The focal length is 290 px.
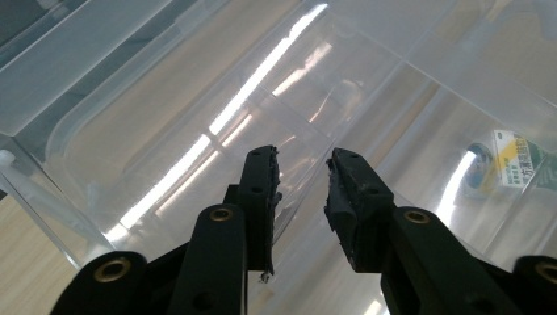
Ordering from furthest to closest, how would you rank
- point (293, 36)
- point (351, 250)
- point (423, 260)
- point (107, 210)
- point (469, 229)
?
point (293, 36) > point (107, 210) > point (469, 229) > point (351, 250) > point (423, 260)

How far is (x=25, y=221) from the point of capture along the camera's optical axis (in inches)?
10.30

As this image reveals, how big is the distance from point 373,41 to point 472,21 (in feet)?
0.382

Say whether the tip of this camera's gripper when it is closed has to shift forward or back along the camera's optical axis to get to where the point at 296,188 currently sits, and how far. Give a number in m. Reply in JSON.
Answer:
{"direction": "forward", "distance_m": 0.152}

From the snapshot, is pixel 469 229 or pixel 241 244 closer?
pixel 241 244

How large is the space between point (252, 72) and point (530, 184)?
25.9 cm

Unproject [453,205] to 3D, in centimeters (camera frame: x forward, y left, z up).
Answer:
(25.6, -15.8, -4.3)

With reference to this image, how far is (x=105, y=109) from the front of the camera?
11.67 inches

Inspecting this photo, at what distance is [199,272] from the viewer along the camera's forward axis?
0.184 ft

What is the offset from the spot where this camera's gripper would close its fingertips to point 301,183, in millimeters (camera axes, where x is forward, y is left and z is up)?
(153, -12, -16)

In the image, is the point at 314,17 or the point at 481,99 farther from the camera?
the point at 314,17

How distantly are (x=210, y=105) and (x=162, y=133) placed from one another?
0.056 m

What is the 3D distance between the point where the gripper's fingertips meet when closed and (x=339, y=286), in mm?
166

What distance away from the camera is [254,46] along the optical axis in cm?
31.4

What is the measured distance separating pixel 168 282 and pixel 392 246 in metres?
0.059

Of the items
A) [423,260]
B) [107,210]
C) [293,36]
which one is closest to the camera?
[423,260]

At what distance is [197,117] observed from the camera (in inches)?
11.41

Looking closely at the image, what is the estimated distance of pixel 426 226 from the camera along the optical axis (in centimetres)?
7.1

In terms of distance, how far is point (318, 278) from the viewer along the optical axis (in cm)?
24.0

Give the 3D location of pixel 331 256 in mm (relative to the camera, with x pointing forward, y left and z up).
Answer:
(245, -46, -85)

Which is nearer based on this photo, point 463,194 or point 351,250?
point 351,250

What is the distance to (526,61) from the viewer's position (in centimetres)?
30.1

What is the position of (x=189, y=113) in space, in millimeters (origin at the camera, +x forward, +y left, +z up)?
(291, 91, 45)

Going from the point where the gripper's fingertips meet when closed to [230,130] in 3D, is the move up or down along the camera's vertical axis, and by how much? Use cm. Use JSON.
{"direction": "up", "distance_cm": 3.5}

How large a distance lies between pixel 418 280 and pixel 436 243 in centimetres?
1.1

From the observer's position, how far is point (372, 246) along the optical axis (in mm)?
81

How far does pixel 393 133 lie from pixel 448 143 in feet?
0.175
